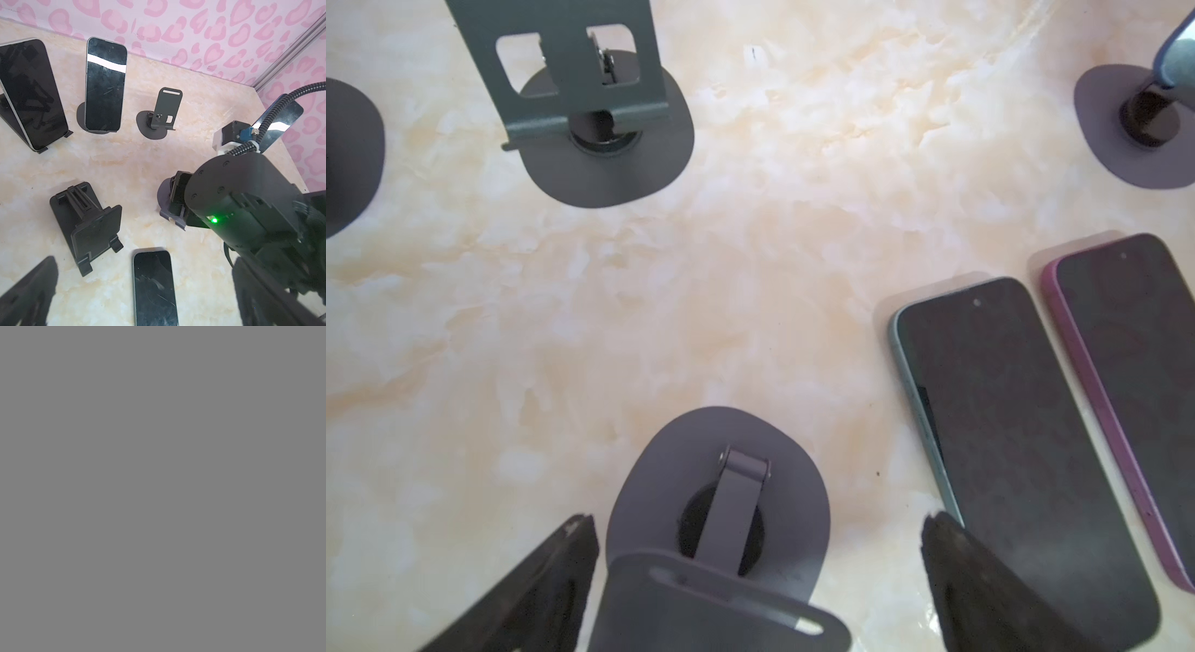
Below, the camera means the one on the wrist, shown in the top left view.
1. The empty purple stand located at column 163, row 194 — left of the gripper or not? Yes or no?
No
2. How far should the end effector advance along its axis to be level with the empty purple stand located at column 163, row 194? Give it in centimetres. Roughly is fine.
26
